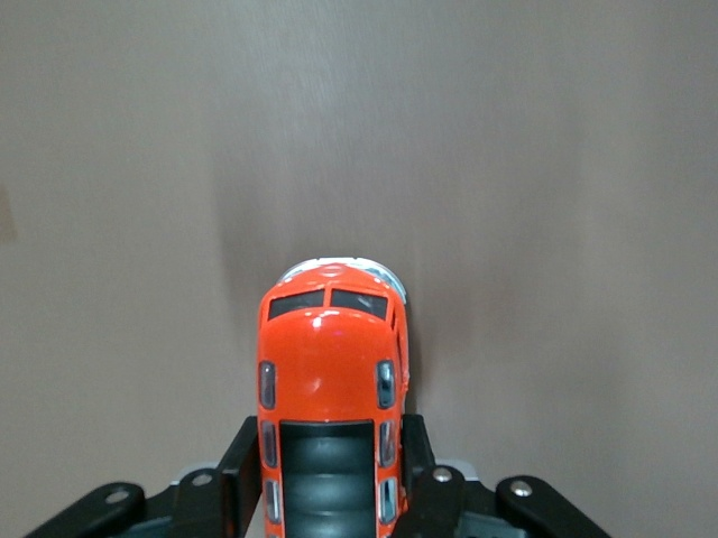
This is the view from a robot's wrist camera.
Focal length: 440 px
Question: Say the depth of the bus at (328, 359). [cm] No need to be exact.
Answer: ~12 cm

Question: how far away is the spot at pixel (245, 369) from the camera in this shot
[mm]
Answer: ~171 mm

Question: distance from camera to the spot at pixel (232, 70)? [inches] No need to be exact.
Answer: ~6 in

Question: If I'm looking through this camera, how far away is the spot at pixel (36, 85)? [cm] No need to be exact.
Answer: ~16 cm

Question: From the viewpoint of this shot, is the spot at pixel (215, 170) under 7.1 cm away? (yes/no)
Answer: no

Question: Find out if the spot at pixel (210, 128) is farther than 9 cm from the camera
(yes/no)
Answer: yes

